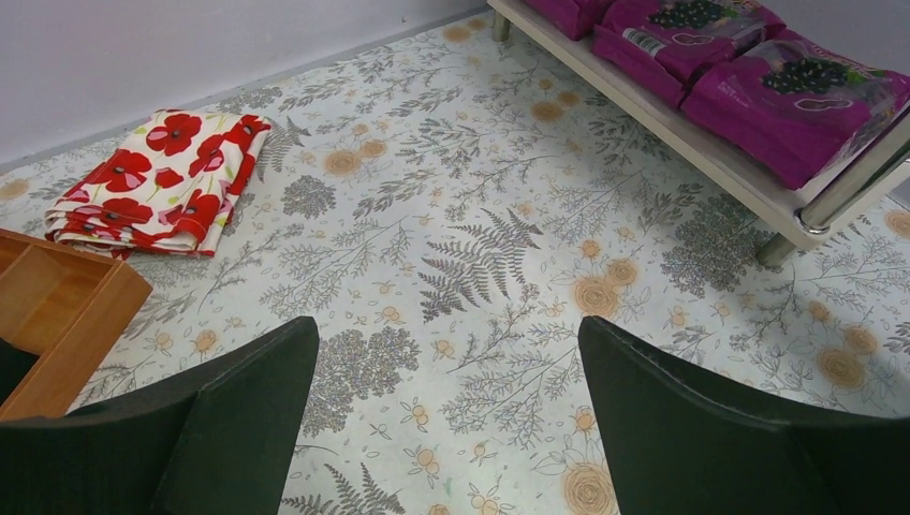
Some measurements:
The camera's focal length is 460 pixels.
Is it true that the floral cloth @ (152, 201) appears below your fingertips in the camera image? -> no
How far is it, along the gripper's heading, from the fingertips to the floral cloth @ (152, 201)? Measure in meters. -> 0.259
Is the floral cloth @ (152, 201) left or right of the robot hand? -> left
